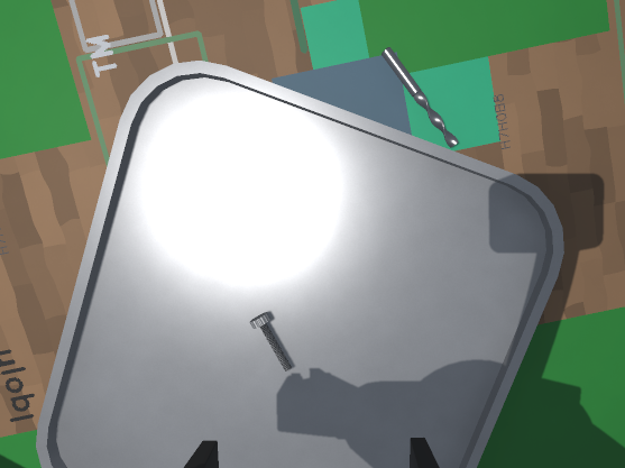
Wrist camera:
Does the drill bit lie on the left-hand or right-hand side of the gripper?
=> Right.
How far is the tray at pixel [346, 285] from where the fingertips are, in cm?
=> 12.6 cm.
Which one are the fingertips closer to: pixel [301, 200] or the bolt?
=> The bolt.
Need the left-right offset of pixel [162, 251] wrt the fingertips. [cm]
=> Left 9.6 cm.
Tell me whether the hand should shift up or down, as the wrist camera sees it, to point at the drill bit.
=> Up.
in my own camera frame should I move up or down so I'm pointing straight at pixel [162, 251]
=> Up.
